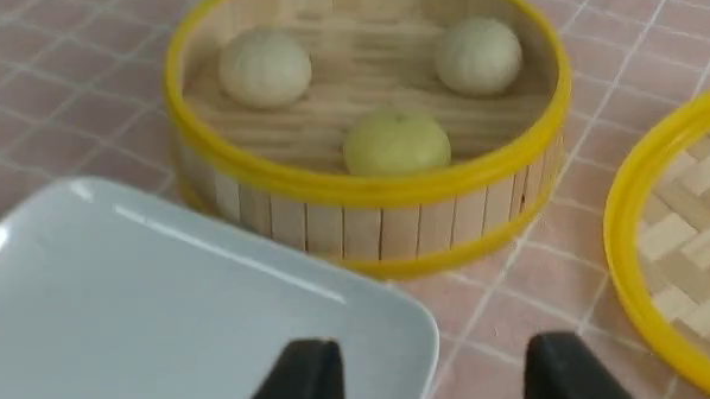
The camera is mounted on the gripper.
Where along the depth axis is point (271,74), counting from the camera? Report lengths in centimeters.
61.4 cm.

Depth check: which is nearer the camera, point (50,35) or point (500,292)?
Point (500,292).

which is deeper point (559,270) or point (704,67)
Point (704,67).

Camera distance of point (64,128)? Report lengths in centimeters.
64.6 cm.

